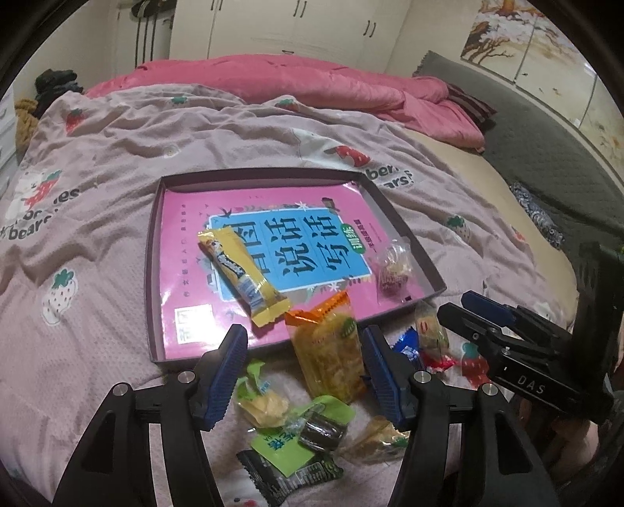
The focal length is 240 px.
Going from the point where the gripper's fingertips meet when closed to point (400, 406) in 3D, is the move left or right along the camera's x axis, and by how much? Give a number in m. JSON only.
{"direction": "right", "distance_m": 0.031}

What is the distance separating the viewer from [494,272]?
0.329 metres

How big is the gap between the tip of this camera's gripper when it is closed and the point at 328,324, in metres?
0.028

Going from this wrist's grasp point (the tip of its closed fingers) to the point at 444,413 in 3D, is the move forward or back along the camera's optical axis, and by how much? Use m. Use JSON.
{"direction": "back", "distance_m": 0.075}

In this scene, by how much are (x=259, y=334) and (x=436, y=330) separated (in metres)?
0.158

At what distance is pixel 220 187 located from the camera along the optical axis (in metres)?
0.290

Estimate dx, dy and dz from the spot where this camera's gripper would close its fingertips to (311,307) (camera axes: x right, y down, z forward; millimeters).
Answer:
(4, 4, 95)

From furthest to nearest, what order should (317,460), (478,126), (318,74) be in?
(478,126)
(318,74)
(317,460)

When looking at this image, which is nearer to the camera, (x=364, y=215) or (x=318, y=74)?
(x=364, y=215)

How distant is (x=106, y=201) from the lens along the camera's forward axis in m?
0.219

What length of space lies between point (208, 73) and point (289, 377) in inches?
29.25

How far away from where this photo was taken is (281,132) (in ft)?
1.258

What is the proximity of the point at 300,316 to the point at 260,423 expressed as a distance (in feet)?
0.274

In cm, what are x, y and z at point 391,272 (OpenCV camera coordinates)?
(8.9, 0.6, 24.4)

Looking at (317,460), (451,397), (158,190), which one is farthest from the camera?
(158,190)

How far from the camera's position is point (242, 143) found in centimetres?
36.7

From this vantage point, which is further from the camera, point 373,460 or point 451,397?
point 373,460

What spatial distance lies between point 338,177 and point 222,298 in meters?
0.254

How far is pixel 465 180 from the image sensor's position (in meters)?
0.498

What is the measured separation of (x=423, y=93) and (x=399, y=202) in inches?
50.02

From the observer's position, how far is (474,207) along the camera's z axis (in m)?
0.444

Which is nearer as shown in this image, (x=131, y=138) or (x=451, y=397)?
(x=451, y=397)

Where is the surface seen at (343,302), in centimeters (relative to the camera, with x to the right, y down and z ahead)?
(2.5, 2.5, 16.4)

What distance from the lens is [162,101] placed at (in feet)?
1.196

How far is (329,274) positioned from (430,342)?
125 mm

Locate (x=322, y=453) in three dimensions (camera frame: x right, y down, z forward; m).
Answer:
(0.011, 0.138, 0.139)

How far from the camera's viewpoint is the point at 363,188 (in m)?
0.361
